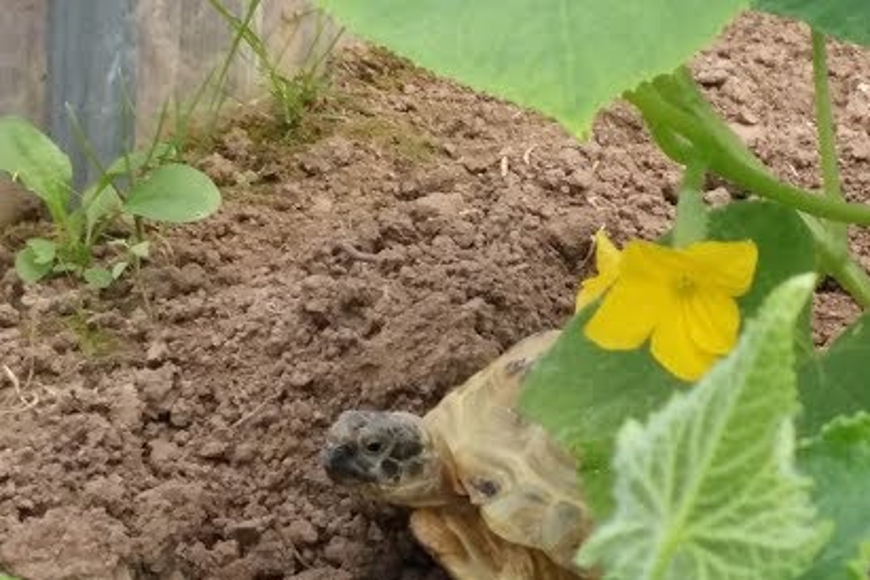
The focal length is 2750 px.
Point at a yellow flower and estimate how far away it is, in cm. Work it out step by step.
Pixel: (669, 301)
Edge pixels: (578, 303), (746, 291)
Apparent span = √((746 − 578)² + (303 − 291)²) = 168 px
Real span ≈ 5.3 cm
Distance = focal length × real span ÷ apparent span = 2750 × 5.3 ÷ 168 = 86.8 cm
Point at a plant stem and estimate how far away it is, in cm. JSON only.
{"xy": [767, 178], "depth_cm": 90.1}
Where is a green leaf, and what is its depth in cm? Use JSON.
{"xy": [718, 485], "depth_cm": 57.9}
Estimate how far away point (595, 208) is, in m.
1.163
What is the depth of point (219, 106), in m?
1.215
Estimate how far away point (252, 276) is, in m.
1.135
